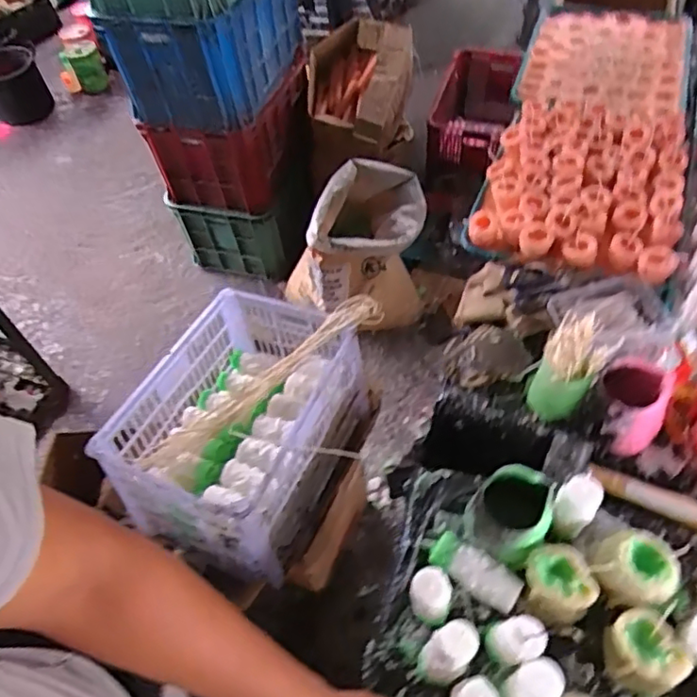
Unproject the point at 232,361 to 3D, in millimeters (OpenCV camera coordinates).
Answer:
(-224, 25, 1151)

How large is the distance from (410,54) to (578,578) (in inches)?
60.35

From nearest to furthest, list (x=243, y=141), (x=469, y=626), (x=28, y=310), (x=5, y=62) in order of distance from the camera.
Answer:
(x=469, y=626)
(x=243, y=141)
(x=28, y=310)
(x=5, y=62)

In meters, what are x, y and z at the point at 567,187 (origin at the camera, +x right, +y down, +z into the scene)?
(0.370, -0.273, 0.990)

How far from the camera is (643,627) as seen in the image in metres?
0.606

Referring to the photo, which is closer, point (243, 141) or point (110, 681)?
point (110, 681)

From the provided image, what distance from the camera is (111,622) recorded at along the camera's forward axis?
0.441 metres

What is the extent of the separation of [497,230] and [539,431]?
0.342m

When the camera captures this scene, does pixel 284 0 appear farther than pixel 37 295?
No

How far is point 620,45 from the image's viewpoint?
1287 millimetres

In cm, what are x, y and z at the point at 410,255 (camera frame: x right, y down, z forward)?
(20.1, -30.2, 189.6)

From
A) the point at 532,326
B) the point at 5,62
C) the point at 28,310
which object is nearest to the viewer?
the point at 532,326

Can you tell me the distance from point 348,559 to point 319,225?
2.569 ft

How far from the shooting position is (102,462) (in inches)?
35.01

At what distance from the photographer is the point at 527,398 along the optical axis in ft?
2.723

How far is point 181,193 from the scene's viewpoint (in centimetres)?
162.7

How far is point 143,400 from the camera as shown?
0.975 meters

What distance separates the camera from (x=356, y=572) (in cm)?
138.7

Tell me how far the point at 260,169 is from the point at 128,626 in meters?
1.257

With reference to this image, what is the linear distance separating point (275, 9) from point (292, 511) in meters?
1.212

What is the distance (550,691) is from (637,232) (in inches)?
25.60

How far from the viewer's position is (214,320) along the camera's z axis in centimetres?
109.7

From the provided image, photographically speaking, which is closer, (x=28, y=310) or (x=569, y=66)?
(x=569, y=66)
